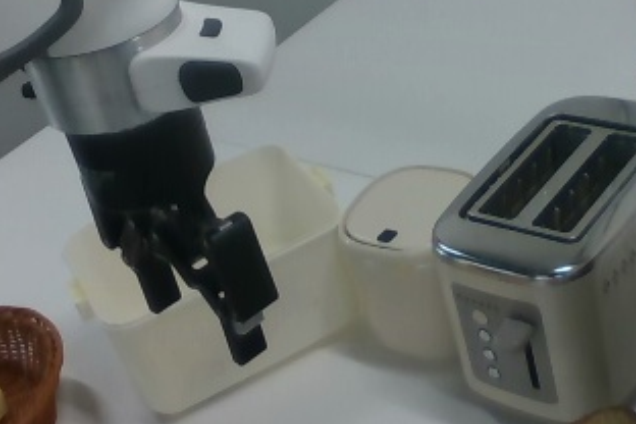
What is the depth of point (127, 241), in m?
0.749
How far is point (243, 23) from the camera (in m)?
0.667
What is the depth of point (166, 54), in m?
0.634
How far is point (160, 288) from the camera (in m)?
0.794
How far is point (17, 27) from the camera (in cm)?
56.8
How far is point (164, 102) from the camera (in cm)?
64.7
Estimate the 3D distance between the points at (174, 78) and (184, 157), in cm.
5.7
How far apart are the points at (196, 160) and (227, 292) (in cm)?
7.6
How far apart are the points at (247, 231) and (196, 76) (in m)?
0.095
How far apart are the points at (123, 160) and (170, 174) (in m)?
0.027
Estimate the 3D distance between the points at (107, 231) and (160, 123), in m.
0.136
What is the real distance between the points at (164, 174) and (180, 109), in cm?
3.8
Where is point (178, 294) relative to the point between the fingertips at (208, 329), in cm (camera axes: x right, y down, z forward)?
-2.5, -1.8, 3.3
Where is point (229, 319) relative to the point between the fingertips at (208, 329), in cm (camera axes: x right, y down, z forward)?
2.1, -1.4, -6.5
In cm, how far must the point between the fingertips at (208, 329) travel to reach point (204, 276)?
7.7
